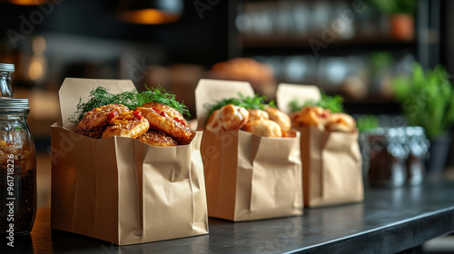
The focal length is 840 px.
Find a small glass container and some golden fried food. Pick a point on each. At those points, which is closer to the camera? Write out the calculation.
Small glass container: pixel (387, 158), depth ≈ 190.6 cm
Golden fried food: pixel (166, 122), depth ≈ 124.8 cm
Compare the depths: 124.8 < 190.6
Answer: golden fried food
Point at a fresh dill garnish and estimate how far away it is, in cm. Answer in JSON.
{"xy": [127, 101], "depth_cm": 132.2}
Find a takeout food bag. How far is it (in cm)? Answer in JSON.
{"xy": [123, 180], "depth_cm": 120.8}
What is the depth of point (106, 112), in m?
1.250
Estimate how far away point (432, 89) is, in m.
2.151
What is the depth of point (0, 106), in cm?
120.9
